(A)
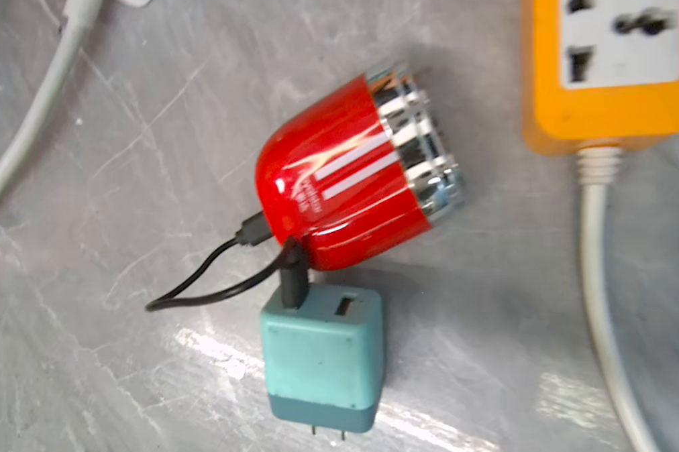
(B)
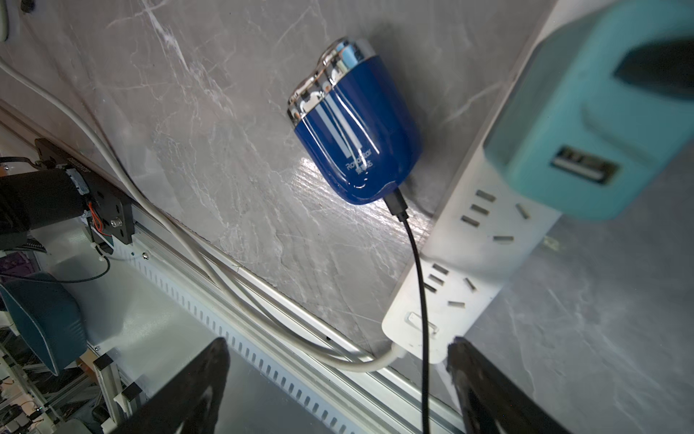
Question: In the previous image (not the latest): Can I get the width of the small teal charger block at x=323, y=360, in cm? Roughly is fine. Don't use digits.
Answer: four centimetres

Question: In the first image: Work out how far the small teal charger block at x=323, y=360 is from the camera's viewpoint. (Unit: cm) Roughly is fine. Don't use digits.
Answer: sixteen centimetres

